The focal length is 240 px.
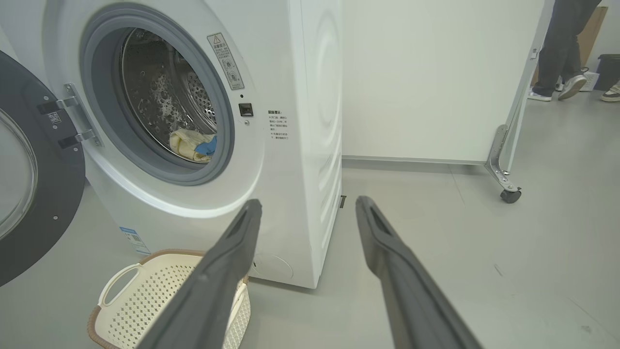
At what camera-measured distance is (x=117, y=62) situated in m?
0.471

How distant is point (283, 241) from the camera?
50.9 centimetres

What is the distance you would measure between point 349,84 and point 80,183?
2.782ft

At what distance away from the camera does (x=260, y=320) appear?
55.0cm

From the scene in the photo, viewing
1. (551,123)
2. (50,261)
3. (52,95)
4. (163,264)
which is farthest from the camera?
(551,123)

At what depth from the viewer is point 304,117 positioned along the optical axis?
14.63 inches

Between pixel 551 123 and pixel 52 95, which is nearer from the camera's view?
pixel 52 95

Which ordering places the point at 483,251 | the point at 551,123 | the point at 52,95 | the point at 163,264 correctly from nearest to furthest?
the point at 52,95 < the point at 163,264 < the point at 483,251 < the point at 551,123

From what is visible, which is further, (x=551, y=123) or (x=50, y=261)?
(x=551, y=123)

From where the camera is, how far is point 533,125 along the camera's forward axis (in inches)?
52.71

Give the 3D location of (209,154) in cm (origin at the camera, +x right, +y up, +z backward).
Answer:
(-23.7, 4.6, -57.4)

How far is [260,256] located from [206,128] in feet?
1.271

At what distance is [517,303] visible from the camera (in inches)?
21.15

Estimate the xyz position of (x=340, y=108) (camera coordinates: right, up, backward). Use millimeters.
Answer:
(92, 187, -687)

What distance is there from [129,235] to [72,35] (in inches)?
20.53

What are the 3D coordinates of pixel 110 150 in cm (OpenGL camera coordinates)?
(-44.3, 5.2, -52.8)

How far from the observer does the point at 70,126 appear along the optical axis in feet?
1.536

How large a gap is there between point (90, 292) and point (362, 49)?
1.136 m

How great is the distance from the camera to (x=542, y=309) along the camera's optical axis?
0.518m

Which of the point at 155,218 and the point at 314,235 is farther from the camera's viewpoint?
the point at 155,218

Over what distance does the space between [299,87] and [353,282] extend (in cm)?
50.6

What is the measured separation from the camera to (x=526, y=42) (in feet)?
2.447

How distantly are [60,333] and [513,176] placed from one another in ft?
5.097
